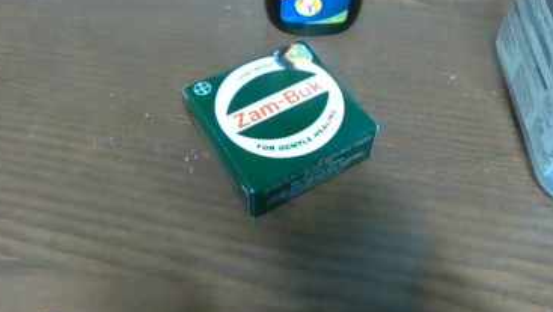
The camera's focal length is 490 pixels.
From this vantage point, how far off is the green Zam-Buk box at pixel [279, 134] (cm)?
About 20.8 centimeters.

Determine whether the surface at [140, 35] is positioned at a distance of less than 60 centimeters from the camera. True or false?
True

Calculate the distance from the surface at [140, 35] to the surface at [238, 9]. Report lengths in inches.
Approximately 2.2 inches.

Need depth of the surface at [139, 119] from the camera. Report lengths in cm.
The surface at [139, 119] sits about 24.2 centimeters away.

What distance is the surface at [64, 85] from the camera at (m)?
I'd estimate 0.254 meters.

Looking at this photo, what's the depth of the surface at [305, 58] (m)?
Close to 0.229 meters.

